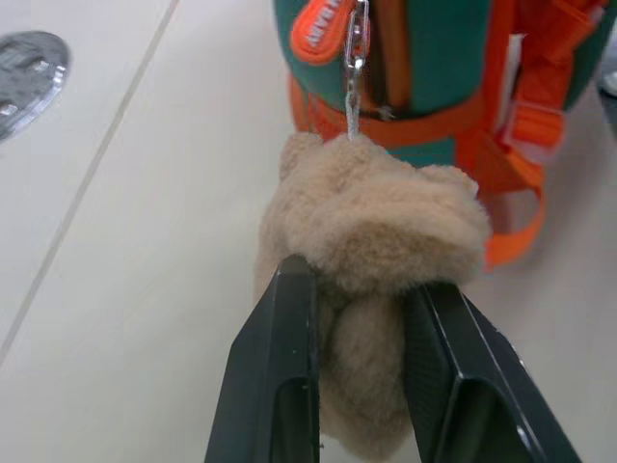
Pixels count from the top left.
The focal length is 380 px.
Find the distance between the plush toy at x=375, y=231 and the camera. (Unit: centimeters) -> approximately 6.9 cm
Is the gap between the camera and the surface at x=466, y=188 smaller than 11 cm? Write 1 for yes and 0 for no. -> 1
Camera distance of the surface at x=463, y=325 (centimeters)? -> approximately 6.4 cm
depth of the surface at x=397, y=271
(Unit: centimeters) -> approximately 7.0 cm
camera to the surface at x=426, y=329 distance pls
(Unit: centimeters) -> approximately 6.5 cm
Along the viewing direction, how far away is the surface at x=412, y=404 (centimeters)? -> approximately 7.1 cm
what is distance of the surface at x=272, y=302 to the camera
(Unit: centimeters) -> approximately 6.7 cm
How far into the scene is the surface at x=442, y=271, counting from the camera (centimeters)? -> approximately 7.0 cm
